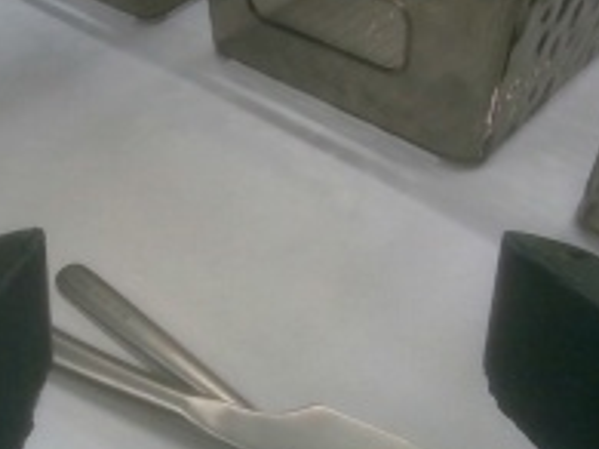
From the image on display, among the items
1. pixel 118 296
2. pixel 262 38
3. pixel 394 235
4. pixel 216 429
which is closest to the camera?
pixel 216 429

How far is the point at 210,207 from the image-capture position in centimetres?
26.3

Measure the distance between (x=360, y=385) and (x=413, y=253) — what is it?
5.8 cm

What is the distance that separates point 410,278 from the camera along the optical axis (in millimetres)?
238

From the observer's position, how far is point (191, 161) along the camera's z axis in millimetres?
282

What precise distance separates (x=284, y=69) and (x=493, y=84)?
0.331ft

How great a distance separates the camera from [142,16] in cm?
36.4

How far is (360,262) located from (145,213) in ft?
0.28

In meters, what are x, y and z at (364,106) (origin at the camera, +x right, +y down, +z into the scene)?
(0.026, -0.050, 0.290)

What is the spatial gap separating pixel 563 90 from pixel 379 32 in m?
0.10

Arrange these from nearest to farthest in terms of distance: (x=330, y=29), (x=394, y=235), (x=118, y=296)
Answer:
(x=118, y=296)
(x=394, y=235)
(x=330, y=29)

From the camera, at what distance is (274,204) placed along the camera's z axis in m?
0.26

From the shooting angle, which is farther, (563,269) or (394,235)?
(394,235)

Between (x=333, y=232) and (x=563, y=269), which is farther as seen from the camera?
(x=333, y=232)

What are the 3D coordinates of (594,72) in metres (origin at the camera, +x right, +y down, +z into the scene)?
(0.131, -0.069, 0.320)

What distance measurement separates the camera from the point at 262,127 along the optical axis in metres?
0.30

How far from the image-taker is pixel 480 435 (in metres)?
0.20

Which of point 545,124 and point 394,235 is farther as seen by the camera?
point 545,124

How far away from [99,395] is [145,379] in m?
0.02

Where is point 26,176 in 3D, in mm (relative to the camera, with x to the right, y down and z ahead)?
(-118, -21, 277)

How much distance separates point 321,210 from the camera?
0.26m

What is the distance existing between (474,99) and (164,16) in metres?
0.19

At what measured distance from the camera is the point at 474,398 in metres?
0.21
